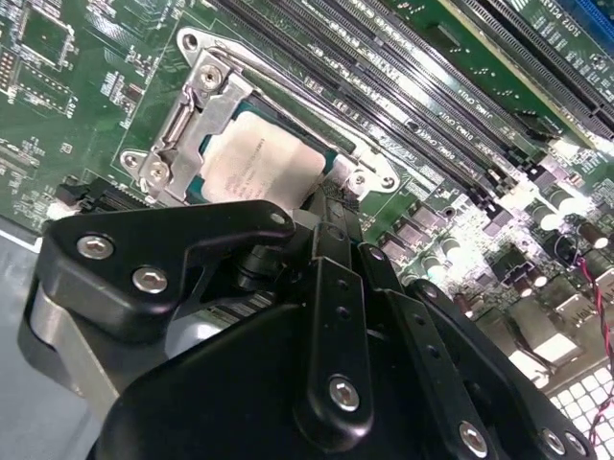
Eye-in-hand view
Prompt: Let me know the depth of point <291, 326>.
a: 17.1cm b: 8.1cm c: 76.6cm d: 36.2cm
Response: b

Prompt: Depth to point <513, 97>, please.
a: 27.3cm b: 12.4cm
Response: b

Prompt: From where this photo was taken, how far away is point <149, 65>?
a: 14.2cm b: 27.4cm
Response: a

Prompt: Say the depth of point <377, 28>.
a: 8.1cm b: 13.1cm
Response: b

